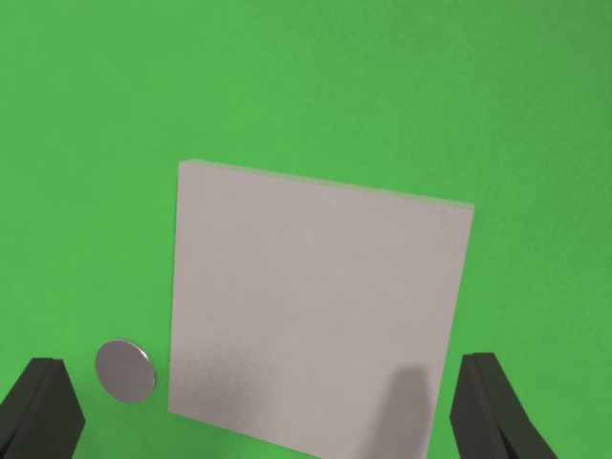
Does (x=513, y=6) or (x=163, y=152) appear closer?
(x=513, y=6)

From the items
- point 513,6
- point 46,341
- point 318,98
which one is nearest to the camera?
point 513,6

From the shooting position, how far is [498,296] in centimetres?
15.4

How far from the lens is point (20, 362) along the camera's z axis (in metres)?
0.22

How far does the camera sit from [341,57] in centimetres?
15.2

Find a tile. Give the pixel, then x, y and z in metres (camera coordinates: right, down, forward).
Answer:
[313, 309], at (0.002, 0.024, 0.162)

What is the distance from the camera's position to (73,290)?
201mm

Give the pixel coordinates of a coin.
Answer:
(125, 370)

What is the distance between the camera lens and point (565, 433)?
0.514 feet

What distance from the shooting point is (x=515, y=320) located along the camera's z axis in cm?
15.4

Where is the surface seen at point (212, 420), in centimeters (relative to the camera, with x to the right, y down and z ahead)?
(-3.1, 6.4, 18.3)

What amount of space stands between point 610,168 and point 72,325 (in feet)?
0.61

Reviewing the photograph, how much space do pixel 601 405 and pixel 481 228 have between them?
60 mm

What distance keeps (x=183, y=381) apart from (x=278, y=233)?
6.4 cm

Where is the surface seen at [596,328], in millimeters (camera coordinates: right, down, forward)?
(79, 27, 148)

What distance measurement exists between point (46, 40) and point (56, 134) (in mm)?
31

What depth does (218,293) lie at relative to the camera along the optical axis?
17.1 cm

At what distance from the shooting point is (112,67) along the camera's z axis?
175 mm

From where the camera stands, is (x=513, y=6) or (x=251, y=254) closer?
(x=513, y=6)
